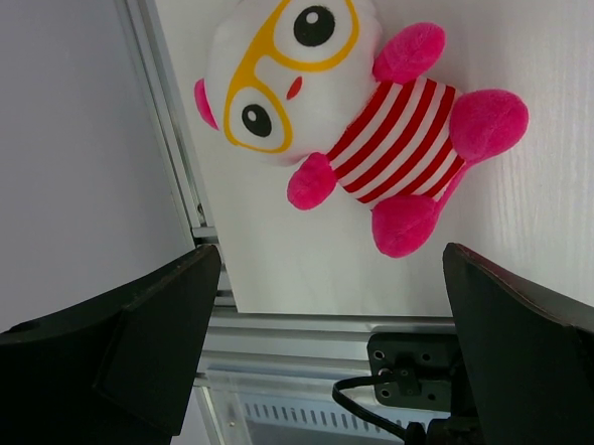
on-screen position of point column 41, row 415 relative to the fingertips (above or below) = Below.
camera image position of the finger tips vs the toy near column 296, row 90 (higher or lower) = Lower.
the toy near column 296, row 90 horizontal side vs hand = Left.
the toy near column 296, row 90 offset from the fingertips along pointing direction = 0.100 meters.
